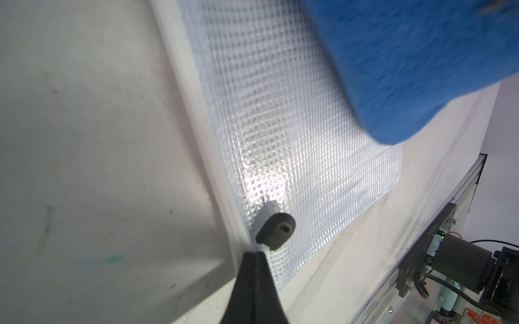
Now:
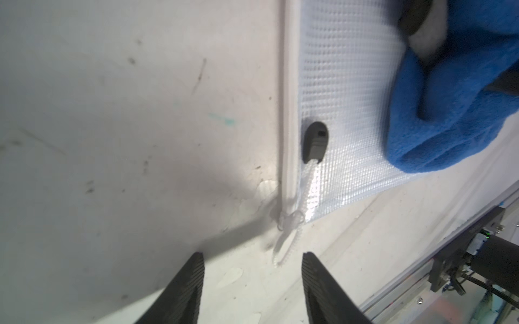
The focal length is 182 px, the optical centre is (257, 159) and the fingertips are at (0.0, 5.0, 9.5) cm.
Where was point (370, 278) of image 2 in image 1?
[338, 315]
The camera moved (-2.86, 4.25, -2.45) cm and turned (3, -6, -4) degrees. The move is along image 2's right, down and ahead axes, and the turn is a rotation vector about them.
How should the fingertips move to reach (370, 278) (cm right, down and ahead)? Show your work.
Same point in image 1: (338, 315)
Lens distortion: small
Without the rotation = (338, 315) rotated by (-3, 6, 4) degrees = (354, 348)
Parallax in y = 348 − 278 = 70 px
Pixels from centre = 348 − 159 = 189 px
Depth = (focal length × move down − pixels from centre × move ahead) / parallax = (182 × 4.25 − 189 × (-2.45)) / 70 = (773.5 − (-463.05)) / 70 = 1236.55 / 70 = 17.7 cm
Right of the camera ≈ 11.1 cm
Down from the camera ≈ 10.9 cm
Offset = (right, down, depth) − fingertips = (11.1, 10.9, 17.7) − (0.0, 5.0, 9.5) = (11.1, 5.9, 8.2) cm
Between the fingers? no
